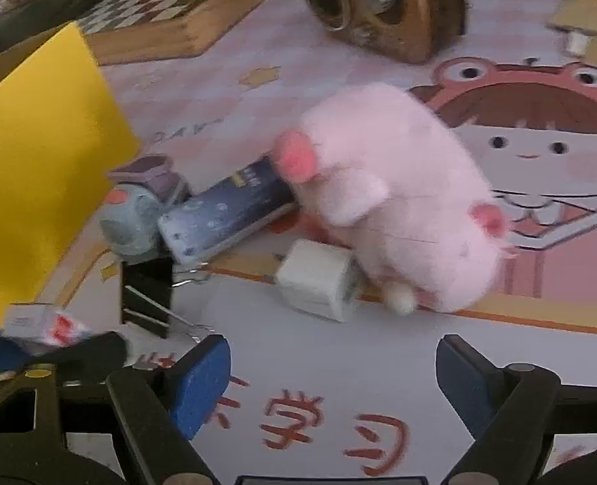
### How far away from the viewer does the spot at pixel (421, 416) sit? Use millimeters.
179

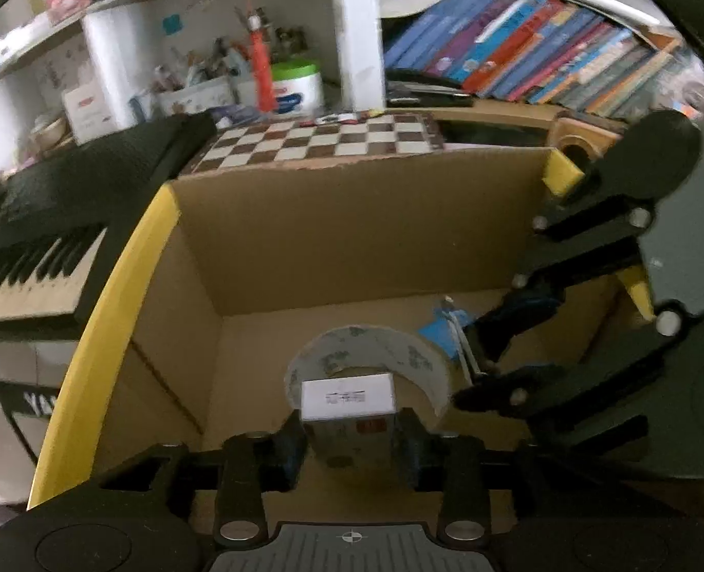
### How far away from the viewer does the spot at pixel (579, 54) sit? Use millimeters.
444

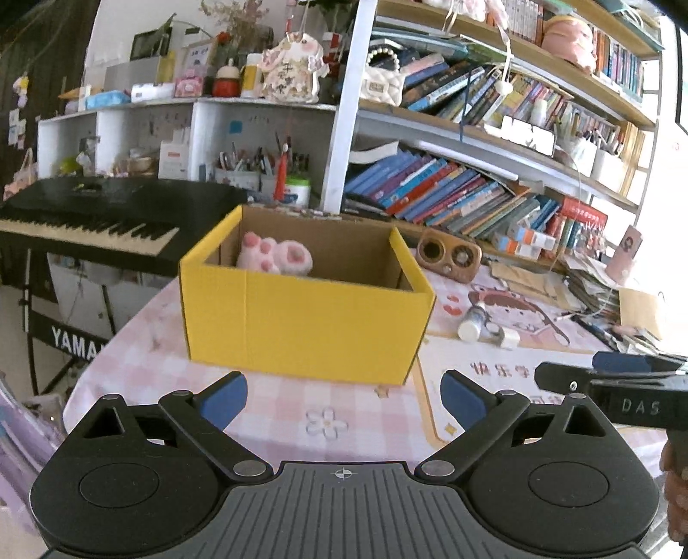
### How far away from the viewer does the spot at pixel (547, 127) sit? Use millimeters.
667

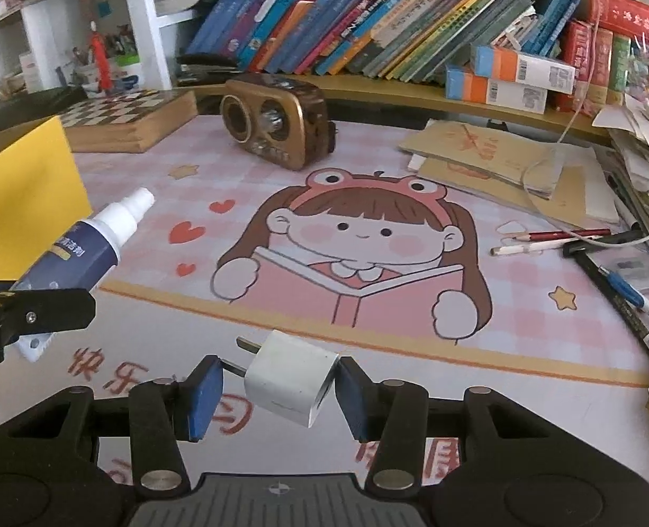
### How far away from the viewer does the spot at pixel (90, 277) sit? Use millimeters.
164

